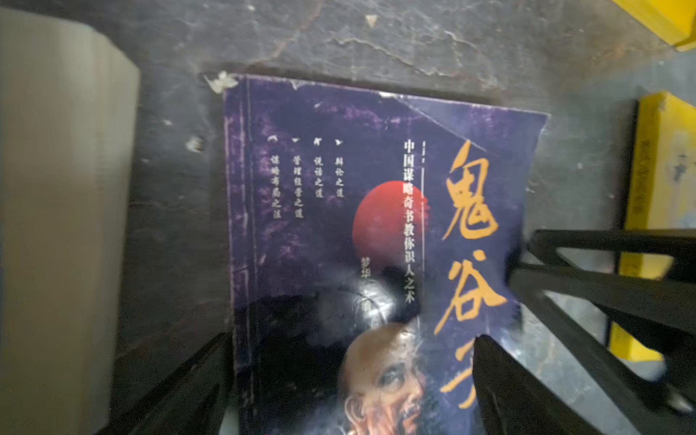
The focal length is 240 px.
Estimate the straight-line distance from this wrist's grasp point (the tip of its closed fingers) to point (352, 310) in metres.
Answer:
0.014

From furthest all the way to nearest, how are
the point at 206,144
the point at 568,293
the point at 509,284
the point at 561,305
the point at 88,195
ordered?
the point at 561,305
the point at 509,284
the point at 568,293
the point at 206,144
the point at 88,195

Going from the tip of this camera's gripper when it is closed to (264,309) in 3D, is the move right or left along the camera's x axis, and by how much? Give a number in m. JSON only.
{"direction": "left", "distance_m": 0.032}

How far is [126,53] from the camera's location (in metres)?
0.082

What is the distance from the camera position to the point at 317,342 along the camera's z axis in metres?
0.096

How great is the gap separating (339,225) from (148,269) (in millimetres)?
70

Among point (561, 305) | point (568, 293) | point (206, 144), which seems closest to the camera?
point (206, 144)

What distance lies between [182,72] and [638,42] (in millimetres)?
347

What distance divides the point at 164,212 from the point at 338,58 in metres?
0.092

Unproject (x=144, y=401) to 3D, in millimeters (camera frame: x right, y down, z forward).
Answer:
(-53, 45, 61)

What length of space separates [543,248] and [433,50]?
0.133 metres

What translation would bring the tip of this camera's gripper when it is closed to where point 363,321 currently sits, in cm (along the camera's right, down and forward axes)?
(0.5, -0.7, 0.8)

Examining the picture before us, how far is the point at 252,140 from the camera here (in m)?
0.087

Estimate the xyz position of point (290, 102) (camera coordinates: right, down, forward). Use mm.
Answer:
(-23, -37, 90)

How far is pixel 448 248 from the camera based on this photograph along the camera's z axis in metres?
0.117

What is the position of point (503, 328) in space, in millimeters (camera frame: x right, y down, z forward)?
(86, 63, 138)

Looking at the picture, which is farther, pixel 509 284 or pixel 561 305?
pixel 561 305

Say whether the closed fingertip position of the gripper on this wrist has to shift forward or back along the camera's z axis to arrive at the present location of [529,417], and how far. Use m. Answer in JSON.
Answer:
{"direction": "back", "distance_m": 0.030}

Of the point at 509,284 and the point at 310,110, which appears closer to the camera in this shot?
the point at 310,110

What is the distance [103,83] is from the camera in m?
0.070

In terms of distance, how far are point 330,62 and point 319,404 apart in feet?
0.443

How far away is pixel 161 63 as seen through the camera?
8.6 centimetres

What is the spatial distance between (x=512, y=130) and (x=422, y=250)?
79mm

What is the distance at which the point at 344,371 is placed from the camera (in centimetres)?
10.0

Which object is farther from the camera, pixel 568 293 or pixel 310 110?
pixel 568 293

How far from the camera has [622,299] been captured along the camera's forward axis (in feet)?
0.330

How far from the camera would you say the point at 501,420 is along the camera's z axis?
0.255 ft
